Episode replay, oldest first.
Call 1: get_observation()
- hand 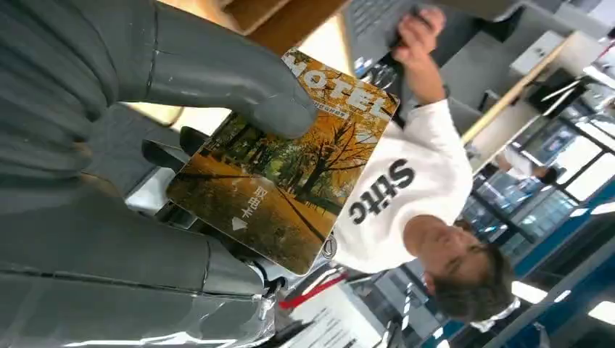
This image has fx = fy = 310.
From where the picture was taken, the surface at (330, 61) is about 54.8 cm away.
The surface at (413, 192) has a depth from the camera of 87.7 cm.
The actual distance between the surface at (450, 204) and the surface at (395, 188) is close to 15.5 cm.
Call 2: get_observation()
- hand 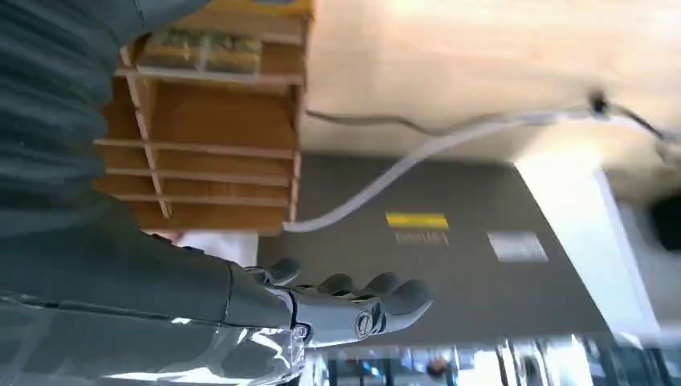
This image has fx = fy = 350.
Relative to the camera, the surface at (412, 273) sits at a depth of 35.0 cm.
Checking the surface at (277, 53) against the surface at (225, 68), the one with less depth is the surface at (225, 68).
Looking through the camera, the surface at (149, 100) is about 23.7 cm away.
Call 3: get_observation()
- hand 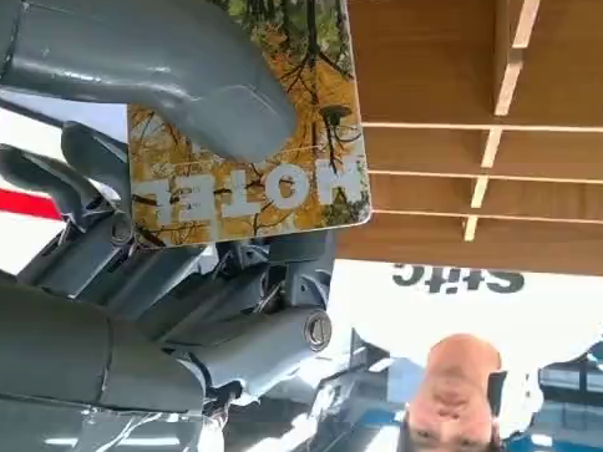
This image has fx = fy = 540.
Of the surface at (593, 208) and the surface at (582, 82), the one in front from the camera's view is the surface at (582, 82).
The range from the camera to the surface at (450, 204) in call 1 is 86.1 cm.
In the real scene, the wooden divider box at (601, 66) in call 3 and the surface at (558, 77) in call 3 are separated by 1.3 cm, point to point.
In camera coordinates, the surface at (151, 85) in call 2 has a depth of 24.0 cm.
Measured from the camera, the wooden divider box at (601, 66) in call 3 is 16.7 cm away.
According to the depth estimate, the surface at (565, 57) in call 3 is 16.9 cm from the camera.
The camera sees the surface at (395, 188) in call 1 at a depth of 88.3 cm.
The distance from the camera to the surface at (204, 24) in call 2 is 18.9 cm.
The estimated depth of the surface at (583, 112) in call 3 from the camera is 16.6 cm.
